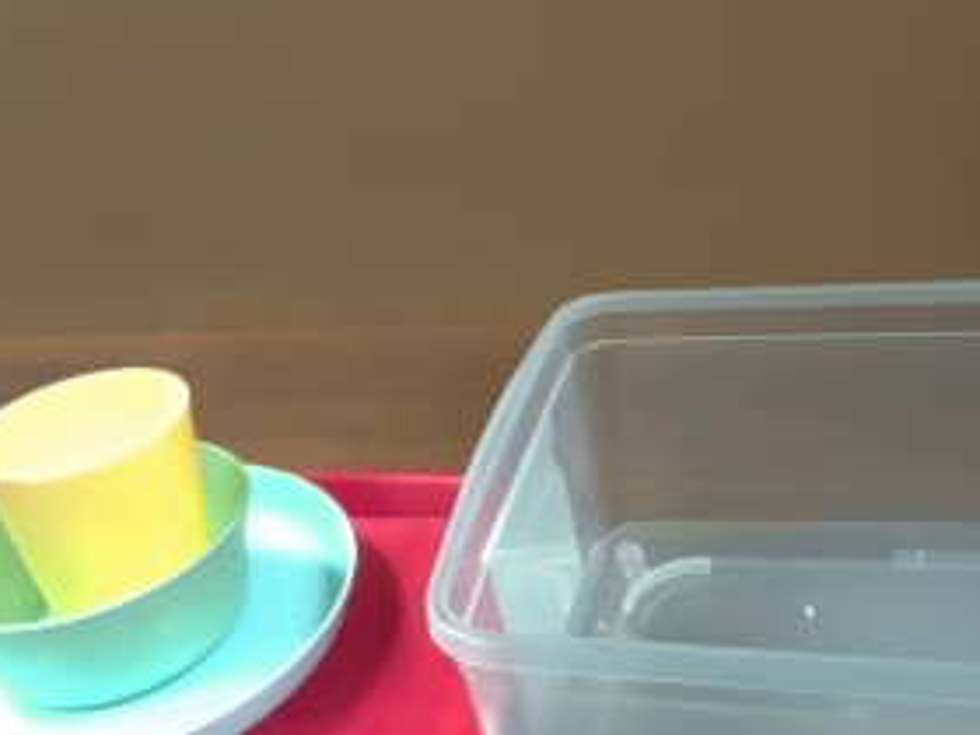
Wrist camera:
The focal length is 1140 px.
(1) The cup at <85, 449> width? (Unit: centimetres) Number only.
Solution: 6.7
